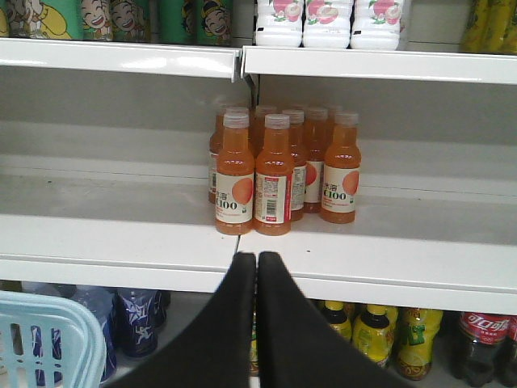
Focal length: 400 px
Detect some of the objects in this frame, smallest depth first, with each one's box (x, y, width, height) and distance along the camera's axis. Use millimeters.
1. light blue plastic basket: [0, 291, 106, 97], 300 mm
2. green can: [23, 0, 60, 40], 504 mm
3. white plastic bottle: [351, 0, 53, 51], 516 mm
4. white plastic bottle: [303, 0, 50, 48], 522 mm
5. white plastic bottle: [255, 0, 49, 47], 524 mm
6. green can: [81, 0, 32, 41], 566 mm
7. orange juice bottle: [254, 114, 40, 121], 633 mm
8. orange juice bottle: [216, 112, 38, 123], 633 mm
9. green can: [111, 0, 40, 43], 656 mm
10. yellow bottle: [352, 304, 41, 64], 658 mm
11. orange juice bottle: [282, 109, 26, 112], 690 mm
12. orange juice bottle: [320, 112, 41, 112], 691 mm
13. orange juice bottle: [250, 105, 27, 52], 693 mm
14. green can: [196, 0, 37, 46], 708 mm
15. dark cola bottle: [451, 312, 59, 75], 724 mm
16. yellow bottle: [396, 308, 47, 73], 730 mm
17. green can: [158, 0, 37, 44], 736 mm
18. orange juice bottle: [303, 107, 25, 106], 739 mm
19. orange juice bottle: [208, 104, 40, 100], 752 mm

